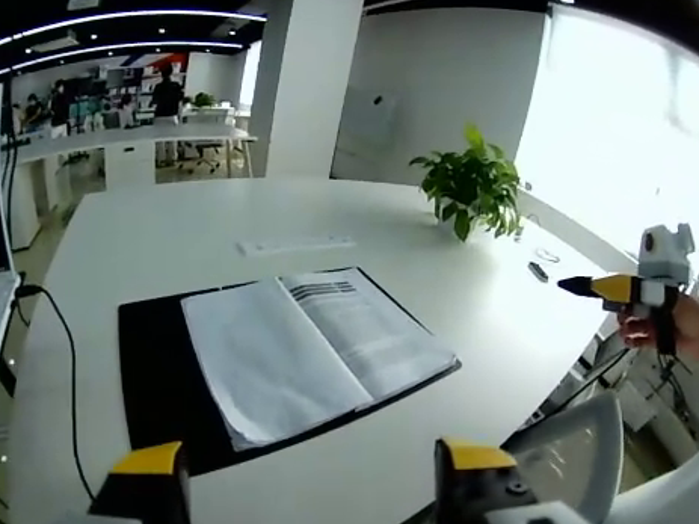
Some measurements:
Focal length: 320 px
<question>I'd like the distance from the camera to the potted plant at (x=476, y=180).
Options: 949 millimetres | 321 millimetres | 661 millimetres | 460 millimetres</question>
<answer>949 millimetres</answer>
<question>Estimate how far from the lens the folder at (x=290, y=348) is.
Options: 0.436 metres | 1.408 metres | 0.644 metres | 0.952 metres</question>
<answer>0.436 metres</answer>
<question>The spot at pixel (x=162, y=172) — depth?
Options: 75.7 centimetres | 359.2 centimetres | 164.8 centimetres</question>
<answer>359.2 centimetres</answer>
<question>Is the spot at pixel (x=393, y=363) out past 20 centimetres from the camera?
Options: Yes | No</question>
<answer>Yes</answer>
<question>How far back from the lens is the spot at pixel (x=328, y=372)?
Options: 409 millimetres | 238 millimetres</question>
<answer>409 millimetres</answer>
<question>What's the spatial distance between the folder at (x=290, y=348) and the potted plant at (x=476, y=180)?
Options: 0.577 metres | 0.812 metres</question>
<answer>0.812 metres</answer>
